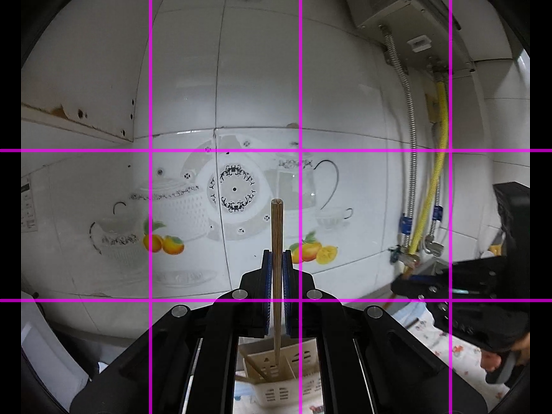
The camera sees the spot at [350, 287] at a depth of 38.7 centimetres.
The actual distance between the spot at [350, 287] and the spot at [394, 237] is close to 16.3 centimetres.
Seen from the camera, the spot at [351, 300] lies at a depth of 39.8 centimetres.
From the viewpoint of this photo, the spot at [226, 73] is 23.5 centimetres away.
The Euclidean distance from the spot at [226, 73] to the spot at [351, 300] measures 51.0 centimetres.
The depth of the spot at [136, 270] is 24.0 centimetres.
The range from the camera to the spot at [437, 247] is 39.2 centimetres.
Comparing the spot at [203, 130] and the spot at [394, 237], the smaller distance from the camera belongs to the spot at [203, 130].
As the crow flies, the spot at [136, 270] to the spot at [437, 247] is 67.1 centimetres.
